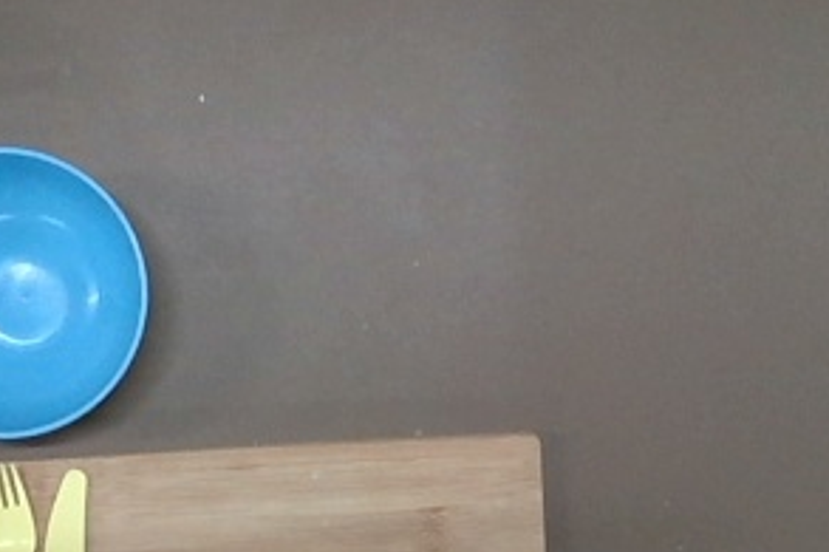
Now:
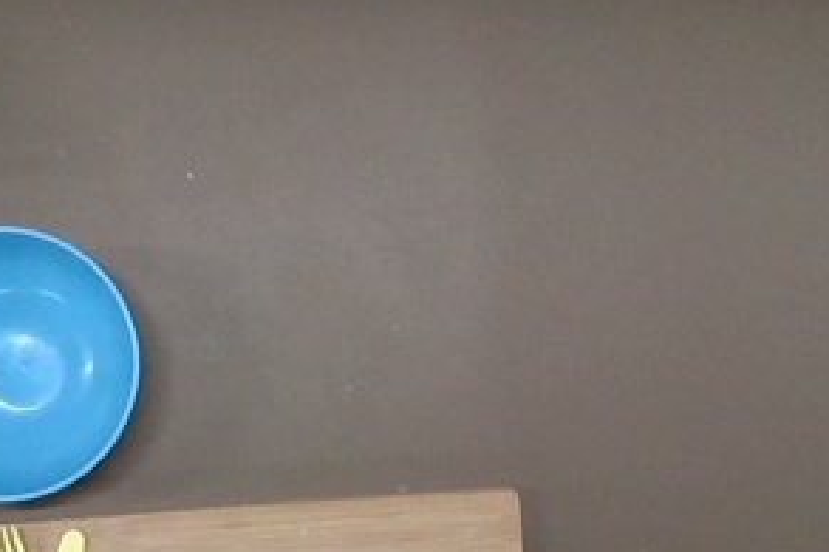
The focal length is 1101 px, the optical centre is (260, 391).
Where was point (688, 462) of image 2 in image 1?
[717, 410]
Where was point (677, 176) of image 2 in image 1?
[716, 109]
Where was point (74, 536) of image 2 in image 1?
[76, 476]
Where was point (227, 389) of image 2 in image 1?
[238, 324]
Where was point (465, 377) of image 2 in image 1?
[487, 317]
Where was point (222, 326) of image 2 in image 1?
[233, 259]
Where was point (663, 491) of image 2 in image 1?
[690, 439]
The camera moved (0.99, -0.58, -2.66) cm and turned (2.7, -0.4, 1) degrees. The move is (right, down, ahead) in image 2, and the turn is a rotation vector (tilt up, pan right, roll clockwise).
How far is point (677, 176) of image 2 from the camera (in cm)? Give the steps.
Same point in image 1: (716, 109)
Lens distortion: small
Corrected for the turn = (716, 109) rotated by (-2.7, 0.4, -1) degrees = (715, 155)
Shift in x = 715 - 677 = 38 px
Pixels from centre = 715 - 260 = 455 px
Depth = (focal length * move right - pixels from centre * move ahead) / shift = (1101 * 0.99 - 455 * (-2.66)) / 38 = (1089.99 - (-1210.3)) / 38 = 2300.29 / 38 = 60.5 cm
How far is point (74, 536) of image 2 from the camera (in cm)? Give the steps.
Same point in image 1: (76, 476)
Lens distortion: small
Corrected for the turn = (76, 476) rotated by (-2.7, 0.4, -1) degrees = (85, 531)
Shift in x = 85 - 74 = 11 px
Pixels from centre = 85 - 260 = -175 px
Depth = (focal length * move right - pixels from centre * move ahead) / shift = (1101 * 0.99 - (-175) * (-2.66)) / 11 = (1089.99 - 465.5) / 11 = 624.49 / 11 = 56.8 cm
